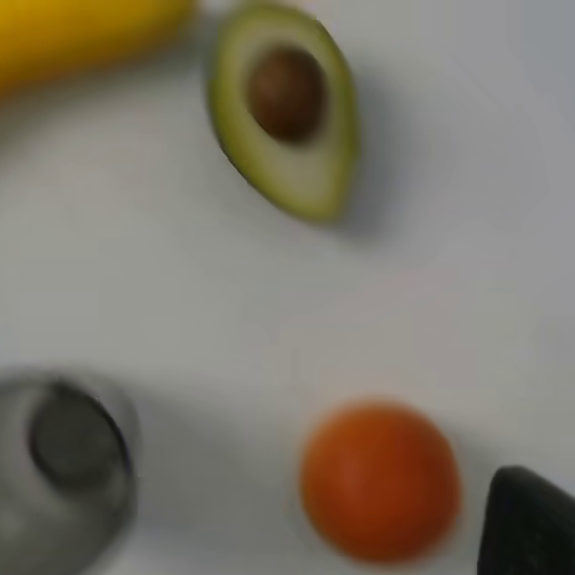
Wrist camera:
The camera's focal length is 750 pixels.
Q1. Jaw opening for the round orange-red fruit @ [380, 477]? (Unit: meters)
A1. ~0.07 meters.

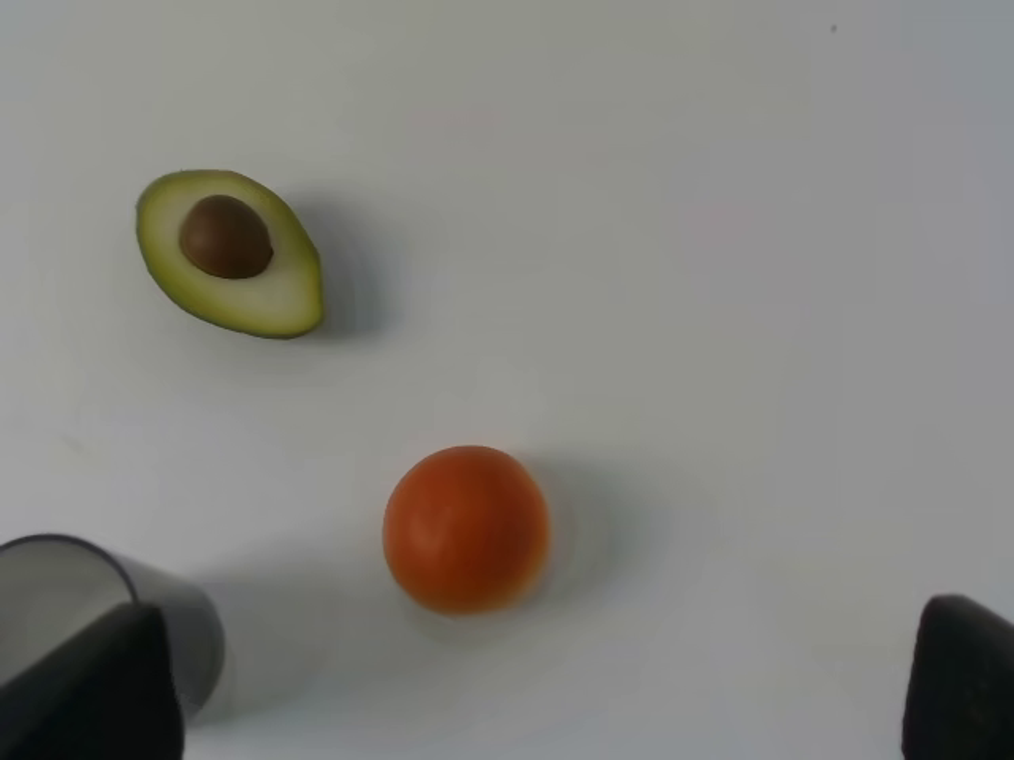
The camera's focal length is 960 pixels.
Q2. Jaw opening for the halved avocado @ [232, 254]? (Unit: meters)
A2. ~0.07 meters.

